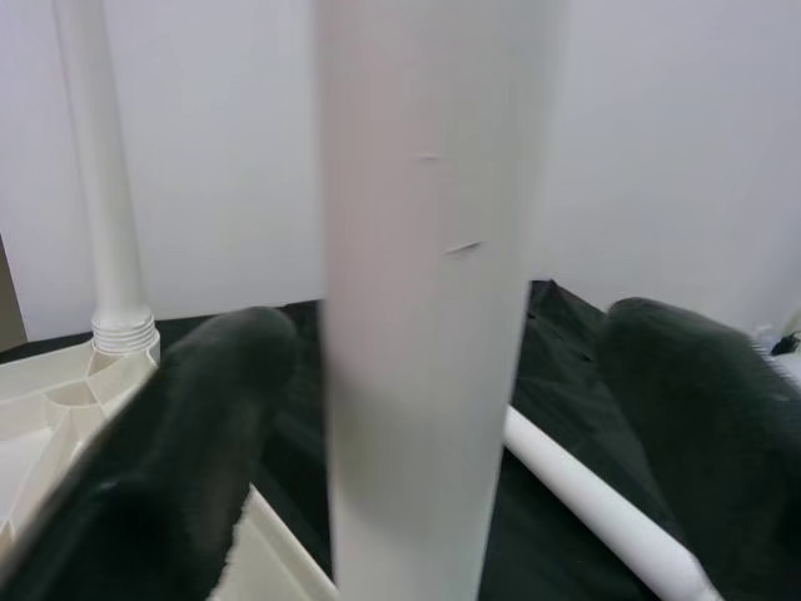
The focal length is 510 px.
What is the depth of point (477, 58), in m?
0.067
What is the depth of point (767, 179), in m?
0.829
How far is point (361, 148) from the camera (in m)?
0.073
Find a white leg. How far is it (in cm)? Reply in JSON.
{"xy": [426, 314], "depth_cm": 8.1}
